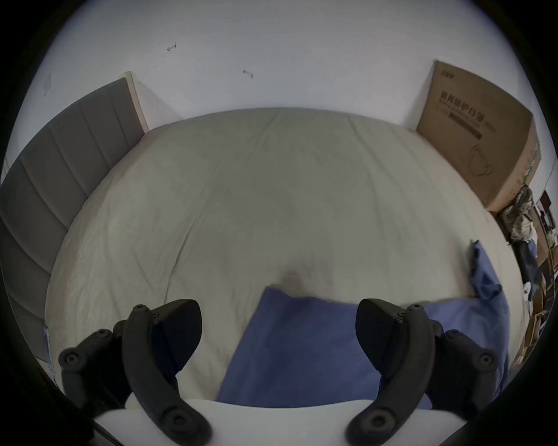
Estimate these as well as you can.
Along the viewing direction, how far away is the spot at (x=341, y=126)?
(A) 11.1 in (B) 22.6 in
B
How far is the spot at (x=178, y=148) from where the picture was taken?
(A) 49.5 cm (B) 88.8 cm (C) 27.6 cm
A
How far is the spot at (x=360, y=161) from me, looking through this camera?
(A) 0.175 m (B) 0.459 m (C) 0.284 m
B
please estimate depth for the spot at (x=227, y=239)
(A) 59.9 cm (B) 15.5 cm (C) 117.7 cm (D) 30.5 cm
D
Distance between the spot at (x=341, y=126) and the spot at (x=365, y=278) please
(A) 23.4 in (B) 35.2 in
A
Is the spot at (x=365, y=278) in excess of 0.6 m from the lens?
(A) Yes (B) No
B
